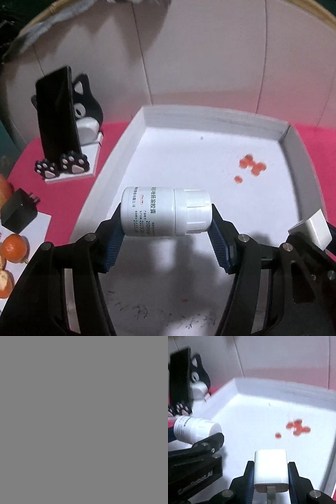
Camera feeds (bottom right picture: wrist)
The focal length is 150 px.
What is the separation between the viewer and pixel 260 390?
0.312 metres

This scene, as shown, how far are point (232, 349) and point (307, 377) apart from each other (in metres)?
0.178

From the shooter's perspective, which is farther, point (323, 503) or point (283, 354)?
point (283, 354)

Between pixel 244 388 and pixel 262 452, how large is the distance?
24.8 cm

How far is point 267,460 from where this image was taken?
0.103 metres

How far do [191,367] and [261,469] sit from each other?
0.321 m

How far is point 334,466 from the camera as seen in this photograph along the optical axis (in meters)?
0.153

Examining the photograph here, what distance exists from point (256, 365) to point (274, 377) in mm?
49

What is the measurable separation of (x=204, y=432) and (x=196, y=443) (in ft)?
0.089

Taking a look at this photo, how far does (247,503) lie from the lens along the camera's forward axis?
72 mm

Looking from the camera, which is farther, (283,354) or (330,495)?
(283,354)

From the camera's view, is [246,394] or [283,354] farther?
[246,394]

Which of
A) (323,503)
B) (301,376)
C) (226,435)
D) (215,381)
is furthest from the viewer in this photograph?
(215,381)

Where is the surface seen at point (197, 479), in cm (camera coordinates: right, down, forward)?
(-3.8, 3.9, 8.9)

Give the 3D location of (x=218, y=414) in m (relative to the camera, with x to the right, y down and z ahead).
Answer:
(-0.073, -0.012, 0.314)

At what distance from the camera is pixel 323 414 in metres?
0.241

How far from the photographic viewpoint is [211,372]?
37.4 centimetres

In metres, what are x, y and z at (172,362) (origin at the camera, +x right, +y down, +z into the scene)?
(-0.209, -0.146, 0.323)

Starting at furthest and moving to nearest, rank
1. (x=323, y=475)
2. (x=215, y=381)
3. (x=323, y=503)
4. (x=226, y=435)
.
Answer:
(x=215, y=381) → (x=226, y=435) → (x=323, y=475) → (x=323, y=503)

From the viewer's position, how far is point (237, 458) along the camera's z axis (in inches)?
8.57

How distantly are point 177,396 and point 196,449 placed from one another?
0.855 ft

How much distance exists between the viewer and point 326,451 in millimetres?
188

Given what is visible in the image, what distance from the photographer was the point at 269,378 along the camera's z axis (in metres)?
0.324
